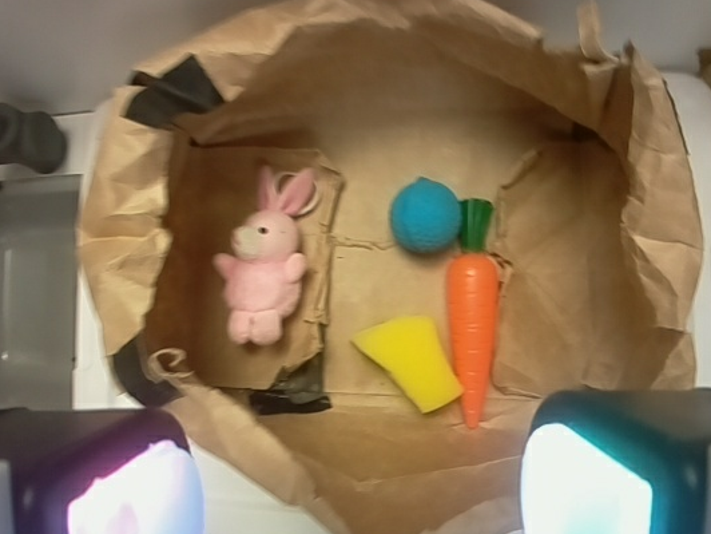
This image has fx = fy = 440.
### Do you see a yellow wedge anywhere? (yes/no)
yes

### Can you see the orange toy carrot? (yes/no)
yes

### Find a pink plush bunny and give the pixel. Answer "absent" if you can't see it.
x=265, y=276

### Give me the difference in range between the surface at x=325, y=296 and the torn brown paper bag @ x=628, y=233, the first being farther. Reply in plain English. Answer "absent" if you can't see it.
Looks like 9.7 cm.

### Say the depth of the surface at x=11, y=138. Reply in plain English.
That's 27.1 cm.

